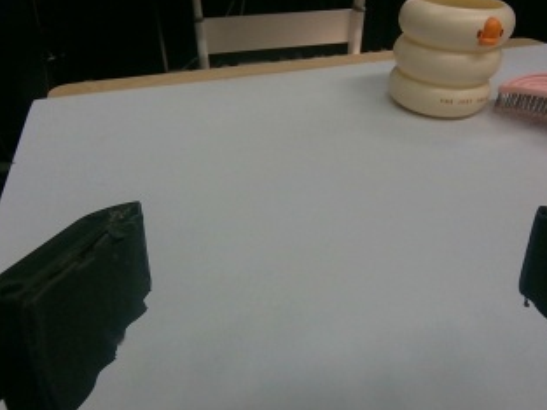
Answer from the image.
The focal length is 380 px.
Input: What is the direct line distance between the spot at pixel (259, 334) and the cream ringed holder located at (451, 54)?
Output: approx. 29.3 cm
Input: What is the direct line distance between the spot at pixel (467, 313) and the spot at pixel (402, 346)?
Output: approx. 4.3 cm
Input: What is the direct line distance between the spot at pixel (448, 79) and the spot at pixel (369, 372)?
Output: approx. 28.1 cm
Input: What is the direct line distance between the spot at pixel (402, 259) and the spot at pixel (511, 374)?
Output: approx. 7.9 cm
